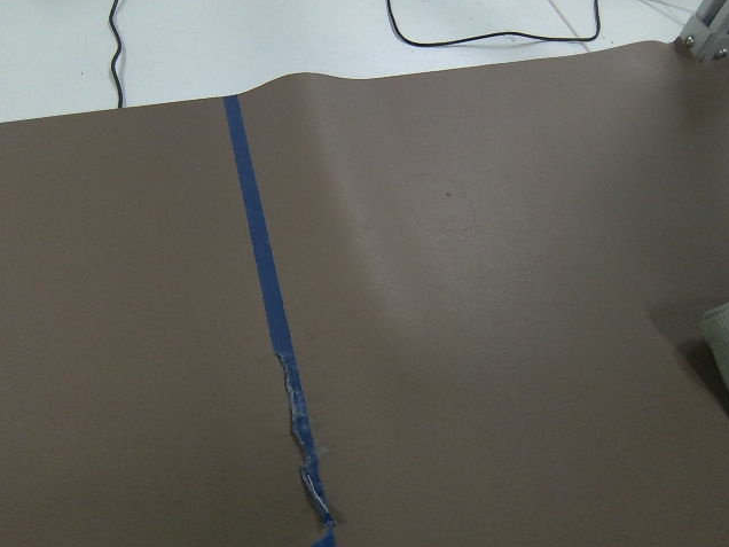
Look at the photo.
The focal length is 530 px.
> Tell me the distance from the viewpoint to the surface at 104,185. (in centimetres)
That's 32.2 cm.
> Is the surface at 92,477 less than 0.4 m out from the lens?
Yes
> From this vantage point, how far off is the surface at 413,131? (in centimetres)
Maybe 36.5 cm.
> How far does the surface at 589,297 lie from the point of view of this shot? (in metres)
That's 0.302 m.
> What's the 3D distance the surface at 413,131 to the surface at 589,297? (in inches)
Roughly 6.3 in in a straight line.
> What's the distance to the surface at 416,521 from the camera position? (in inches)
Approximately 9.3 in.
